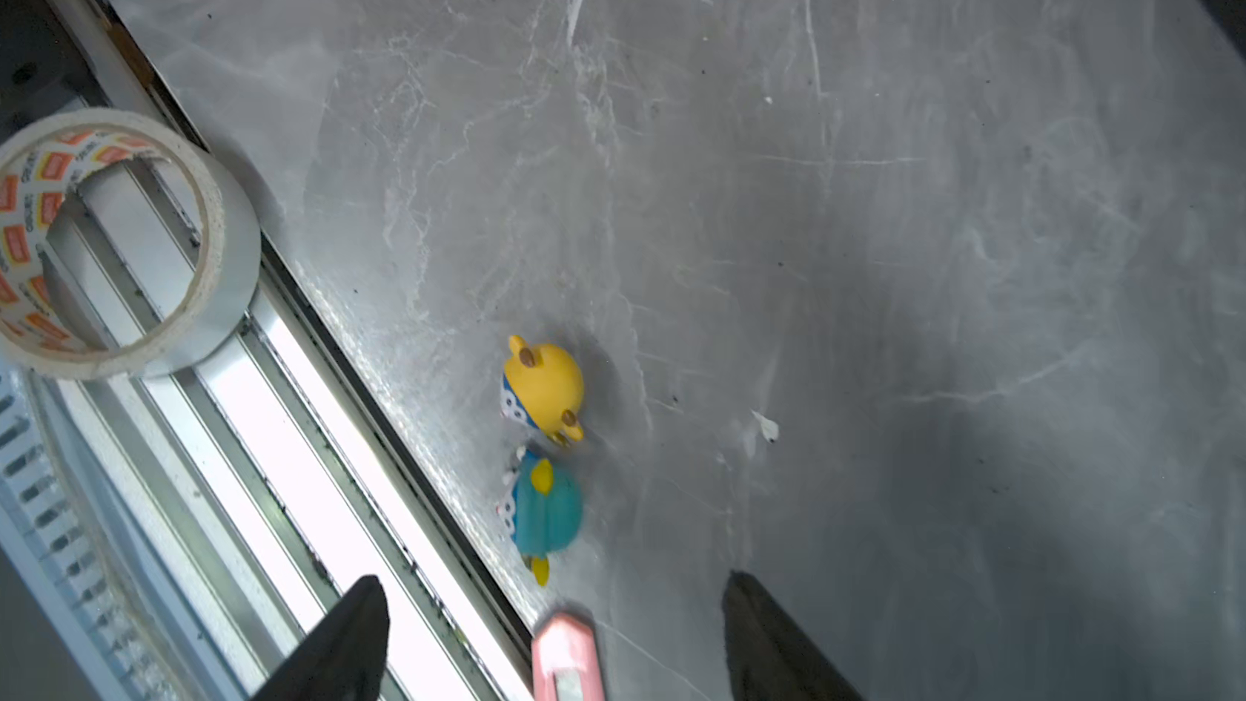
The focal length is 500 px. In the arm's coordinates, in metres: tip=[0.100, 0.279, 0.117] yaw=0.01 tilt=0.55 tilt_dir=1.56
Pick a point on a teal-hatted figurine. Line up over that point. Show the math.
Teal-hatted figurine: pixel (538, 512)
Going straight down, the gripper lands at: (556, 510)
Offset right in the image: about -0.006 m
Offset up in the image: about -0.001 m
Image right, in the arm's axes = (cos(yaw), sin(yaw)) = (cos(0.01), sin(0.01)) = (1.000, 0.010)
Image up, in the arm's axes = (-sin(yaw), cos(yaw)) = (-0.010, 1.000)
Move = offset right * image right + offset up * image up = -0.006 * (1.000, 0.010) + (-0.001) * (-0.010, 1.000) = (-0.006, -0.001) m
Goal = tip + move = (0.100, 0.279) + (-0.006, -0.001) = (0.094, 0.278) m
Distance to move = sqrt((-0.006)^2 + (-0.001)^2) = 0.006 m
Lined up before moving (within 0.02 m)? 0.006 < 0.02, so yes
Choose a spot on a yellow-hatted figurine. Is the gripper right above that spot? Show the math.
Yellow-hatted figurine: pixel (543, 386)
Going straight down, the gripper lands at: (556, 510)
Offset right in the image: about -0.005 m
Offset up in the image: about 0.036 m
Image right, in the arm's axes = (cos(yaw), sin(yaw)) = (cos(0.01), sin(0.01)) = (1.000, 0.010)
Image up, in the arm's axes = (-sin(yaw), cos(yaw)) = (-0.010, 1.000)
Move = offset right * image right + offset up * image up = -0.005 * (1.000, 0.010) + 0.036 * (-0.010, 1.000) = (-0.005, 0.036) m
Goal = tip + move = (0.100, 0.279) + (-0.005, 0.036) = (0.095, 0.315) m
Distance to move = sqrt((-0.005)^2 + 0.036^2) = 0.036 m
Lined up (within 0.02 m)? 0.036 >= 0.02, so no
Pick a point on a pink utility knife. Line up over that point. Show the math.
Pink utility knife: pixel (563, 649)
Going straight down, the gripper lands at: (556, 510)
Offset right in the image: about 0.003 m
Offset up in the image: about -0.057 m
Image right, in the arm's axes = (cos(yaw), sin(yaw)) = (cos(0.01), sin(0.01)) = (1.000, 0.010)
Image up, in the arm's axes = (-sin(yaw), cos(yaw)) = (-0.010, 1.000)
Move = offset right * image right + offset up * image up = 0.003 * (1.000, 0.010) + (-0.057) * (-0.010, 1.000) = (0.004, -0.057) m
Goal = tip + move = (0.100, 0.279) + (0.004, -0.057) = (0.104, 0.222) m
Distance to move = sqrt(0.004^2 + (-0.057)^2) = 0.057 m
Lined up before moving (within 0.02 m)? 0.057 >= 0.02, so no
